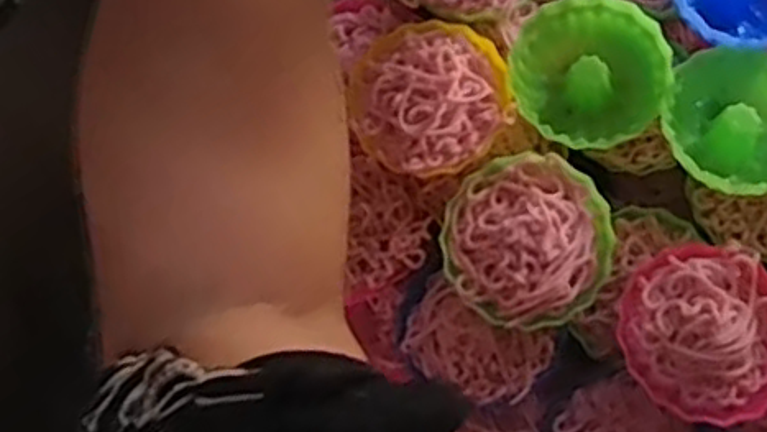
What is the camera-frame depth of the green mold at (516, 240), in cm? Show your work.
Edges: (526, 152), (526, 330)
Physical span parallel to the image plane ≈ 6.5 cm
Apparent span = 330 − 152 = 178 px
Focal length ≈ 920 px
Distance from the camera = focal length × physical span / apparent span = 920 × 6.5 / 178 = 33.6 cm
